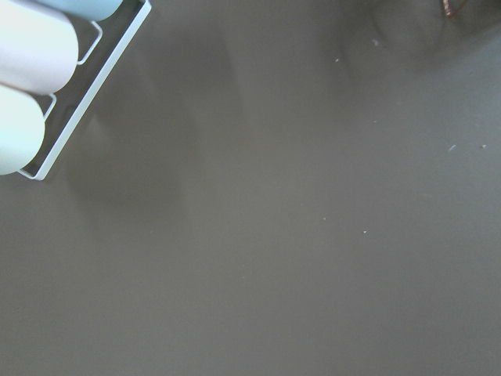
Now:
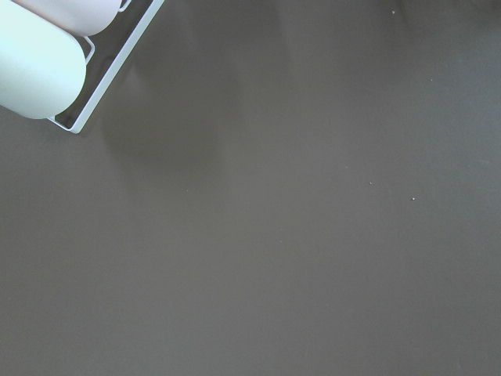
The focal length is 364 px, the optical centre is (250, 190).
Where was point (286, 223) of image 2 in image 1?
[245, 260]
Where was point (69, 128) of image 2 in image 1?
[34, 176]
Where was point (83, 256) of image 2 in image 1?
[49, 301]
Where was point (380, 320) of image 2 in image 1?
[337, 349]
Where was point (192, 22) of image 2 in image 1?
[151, 71]
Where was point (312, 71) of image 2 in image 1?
[265, 116]
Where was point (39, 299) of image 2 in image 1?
[6, 346]
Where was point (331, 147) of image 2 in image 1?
[285, 186]
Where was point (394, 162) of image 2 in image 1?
[343, 198]
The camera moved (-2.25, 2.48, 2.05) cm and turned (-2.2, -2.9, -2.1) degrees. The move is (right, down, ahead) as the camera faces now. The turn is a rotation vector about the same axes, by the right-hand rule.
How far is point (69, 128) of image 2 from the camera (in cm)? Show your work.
In image 1: (34, 176)
Lens distortion: small
With the camera's turn undone = (34, 176) rotated by (2.2, 2.9, 2.1) degrees = (59, 155)
Parallax in y = 155 - 128 = 27 px
Pixels from centre = 155 - 190 = -35 px
Depth = (focal length · move down - pixels from centre · move ahead) / parallax = (364 · 2.48 - (-35) · 2.05) / 27 = (902.72 - (-71.75)) / 27 = 974.47 / 27 = 36.1 cm
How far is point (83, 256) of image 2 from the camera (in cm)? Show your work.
In image 1: (49, 301)
Lens distortion: small
With the camera's turn undone = (49, 301) rotated by (2.2, 2.9, 2.1) degrees = (71, 276)
Parallax in y = 276 - 256 = 20 px
Pixels from centre = 276 - 190 = 86 px
Depth = (focal length · move down - pixels from centre · move ahead) / parallax = (364 · 2.48 - 86 · 2.05) / 20 = (902.72 - 176.3) / 20 = 726.42 / 20 = 36.3 cm
